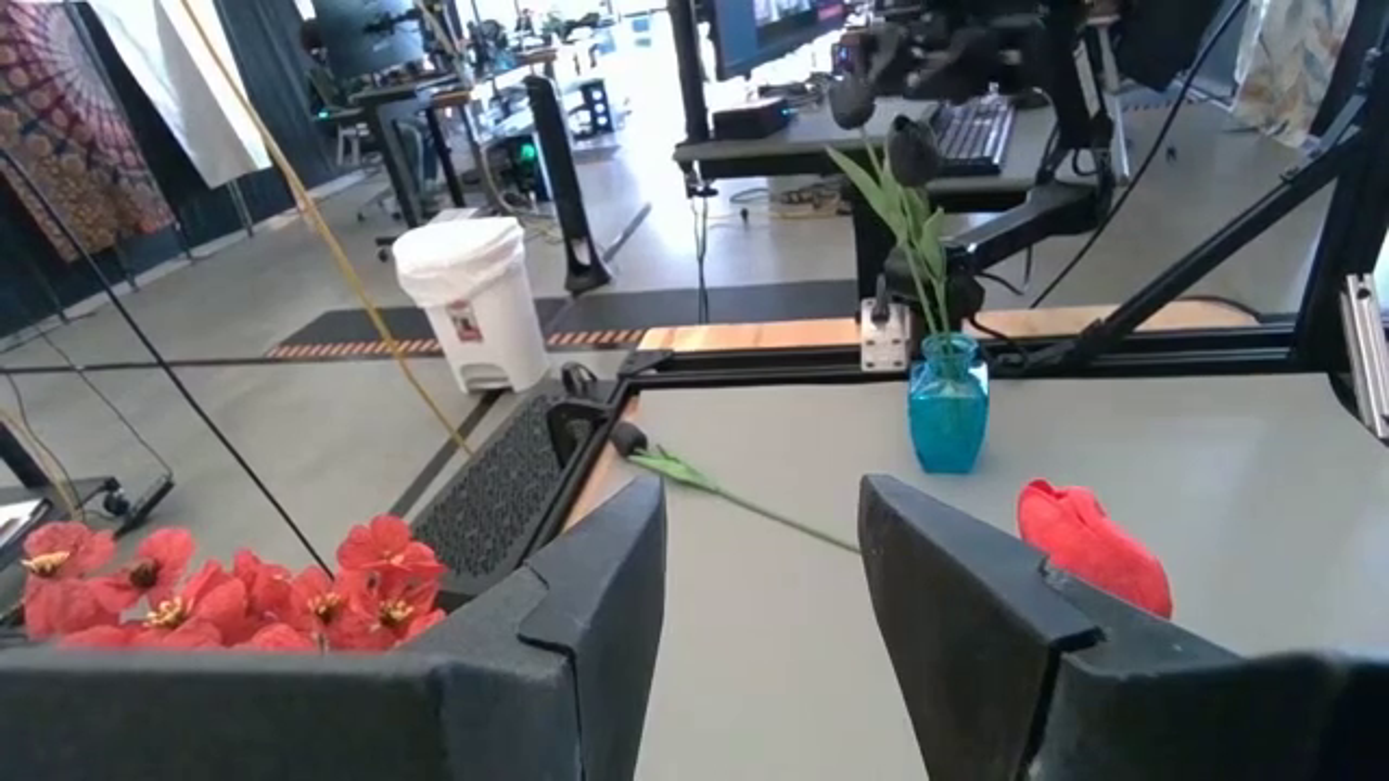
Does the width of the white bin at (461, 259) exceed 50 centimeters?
Nope
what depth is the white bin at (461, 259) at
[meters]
Around 2.324 meters.
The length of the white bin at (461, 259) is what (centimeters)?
I make the white bin at (461, 259) about 62.6 centimeters.
